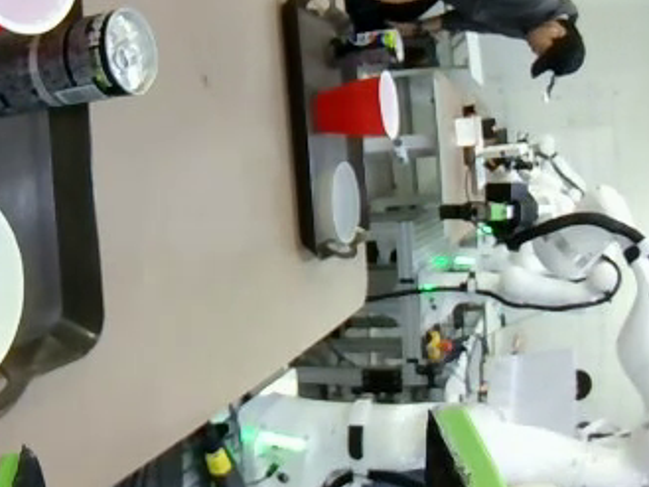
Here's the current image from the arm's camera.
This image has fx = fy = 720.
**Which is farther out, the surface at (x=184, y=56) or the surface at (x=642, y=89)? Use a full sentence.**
Seen from the camera, of the surface at (x=184, y=56) and the surface at (x=642, y=89) the further one is the surface at (x=642, y=89).

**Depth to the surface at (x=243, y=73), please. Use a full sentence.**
The surface at (x=243, y=73) lies at roughly 89.1 centimetres from the camera.

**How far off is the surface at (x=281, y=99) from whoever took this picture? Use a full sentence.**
Relative to the camera, the surface at (x=281, y=99) sits at a depth of 102.1 centimetres.

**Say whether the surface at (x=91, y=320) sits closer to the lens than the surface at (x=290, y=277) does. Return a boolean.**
True

